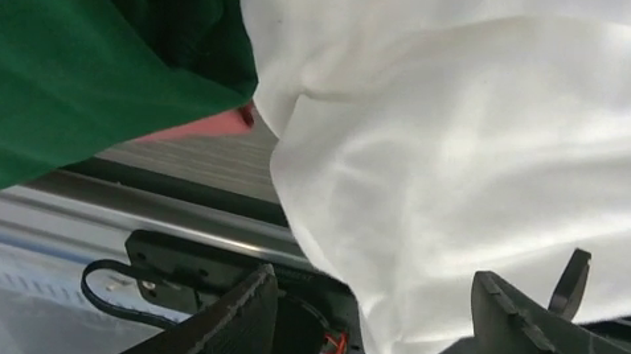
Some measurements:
Question: If the gripper were to line up with the white cloth at (x=511, y=81), would it shift left or right?
Answer: Right, judging by the image.

Question: Going 0.9 inches along the direction the fingers point: short of the white cloth at (x=511, y=81) still? Write 1 for yes and 0 for no.
Answer: 1

Question: Quick sanity check: is the green t-shirt at (x=105, y=32) closer than 5.9 inches to the end effector tips? Write 1 for yes and 0 for no.
Answer: 1

